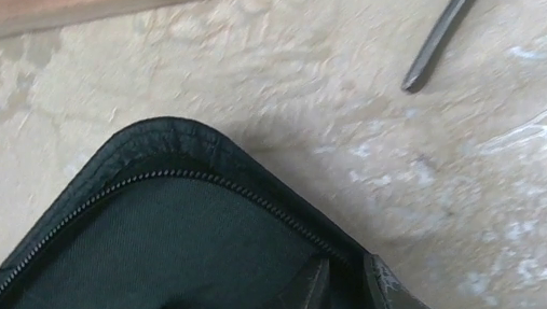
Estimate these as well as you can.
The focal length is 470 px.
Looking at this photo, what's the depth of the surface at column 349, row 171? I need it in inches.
The camera is 6.1 in from the surface at column 349, row 171.
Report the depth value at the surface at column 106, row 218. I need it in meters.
Roughly 0.167 m from the viewpoint.
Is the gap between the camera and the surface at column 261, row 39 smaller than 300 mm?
yes
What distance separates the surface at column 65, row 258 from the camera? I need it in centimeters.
The surface at column 65, row 258 sits about 17.3 cm away.
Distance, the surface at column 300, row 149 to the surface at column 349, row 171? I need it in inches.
roughly 0.7 in
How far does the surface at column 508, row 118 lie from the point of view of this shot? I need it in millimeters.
136 mm, roughly.
